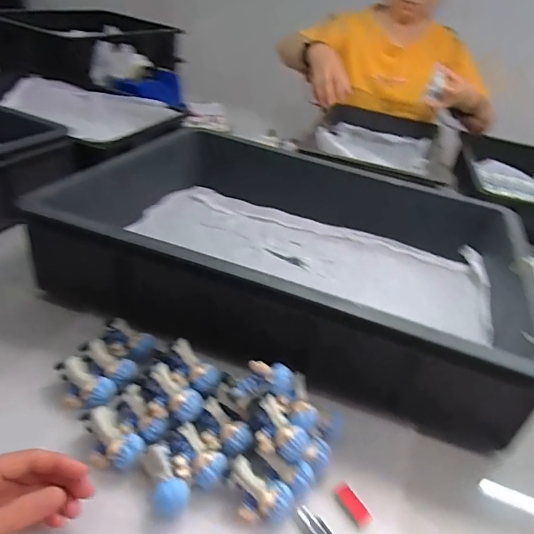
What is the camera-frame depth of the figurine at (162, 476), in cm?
35.6
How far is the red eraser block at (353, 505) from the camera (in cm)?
37.0
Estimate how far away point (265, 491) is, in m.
0.34
